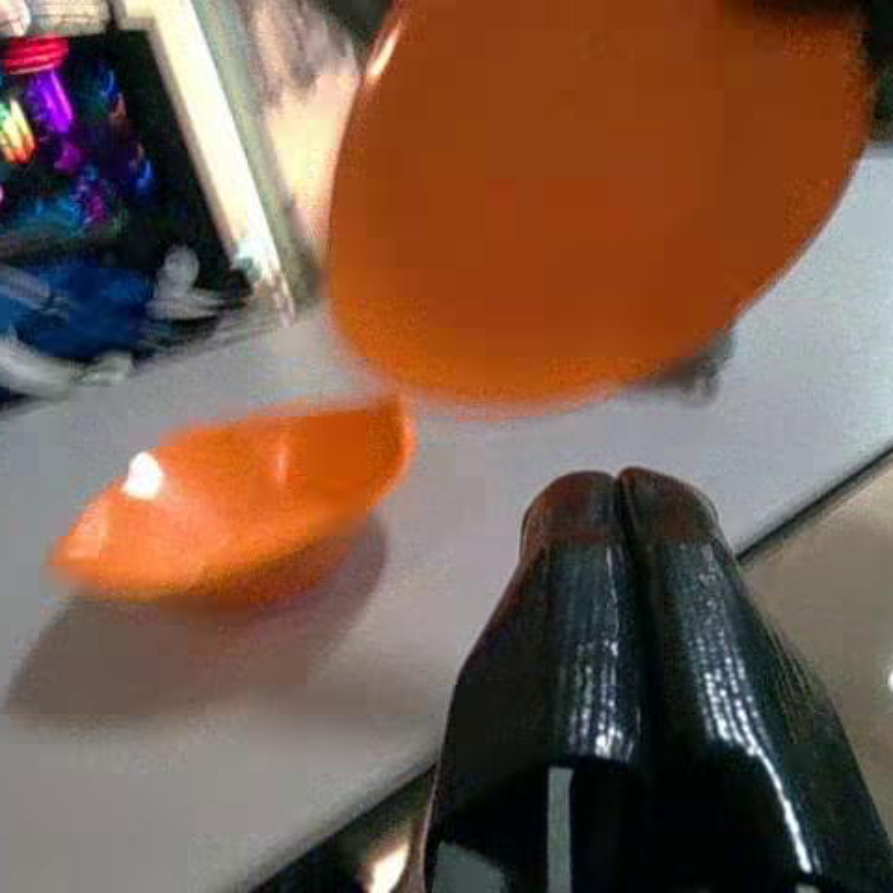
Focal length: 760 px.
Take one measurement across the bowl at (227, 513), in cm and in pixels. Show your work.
Actual span ≈ 17.3 cm
Edges: (60, 539), (391, 488)
Apparent span = √((391 - 60)² + (539 - 488)²) = 335 px
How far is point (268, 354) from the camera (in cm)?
81.2
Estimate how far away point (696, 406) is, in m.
0.504
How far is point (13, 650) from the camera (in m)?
0.372
